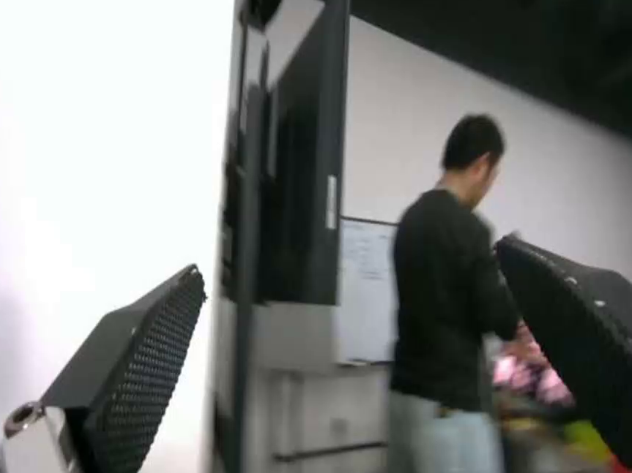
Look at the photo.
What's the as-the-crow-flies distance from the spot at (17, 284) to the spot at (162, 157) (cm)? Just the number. 26
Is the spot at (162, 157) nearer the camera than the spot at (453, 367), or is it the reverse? spot at (162, 157)
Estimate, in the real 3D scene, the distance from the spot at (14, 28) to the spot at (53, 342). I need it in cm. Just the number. 38
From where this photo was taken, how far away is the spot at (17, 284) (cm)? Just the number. 55
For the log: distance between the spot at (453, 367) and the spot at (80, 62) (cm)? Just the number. 120
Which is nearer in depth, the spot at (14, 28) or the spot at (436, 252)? spot at (14, 28)
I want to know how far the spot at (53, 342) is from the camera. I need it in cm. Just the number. 57
